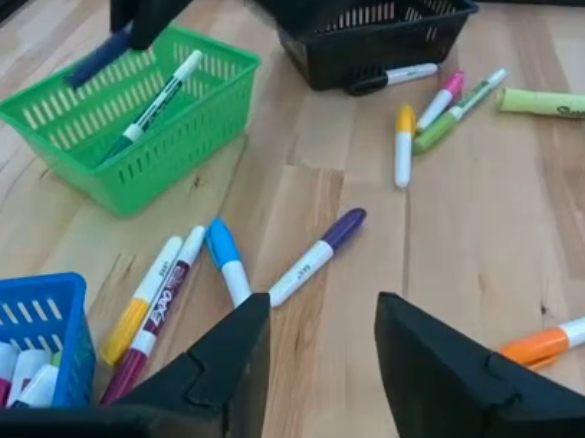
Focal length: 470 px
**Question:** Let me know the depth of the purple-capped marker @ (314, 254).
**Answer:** Approximately 27.4 centimetres

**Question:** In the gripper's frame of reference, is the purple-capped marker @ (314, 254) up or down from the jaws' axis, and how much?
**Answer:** Down by 4.8 centimetres

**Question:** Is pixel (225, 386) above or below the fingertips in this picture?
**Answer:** Below

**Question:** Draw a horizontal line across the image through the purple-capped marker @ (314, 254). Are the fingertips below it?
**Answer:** Yes

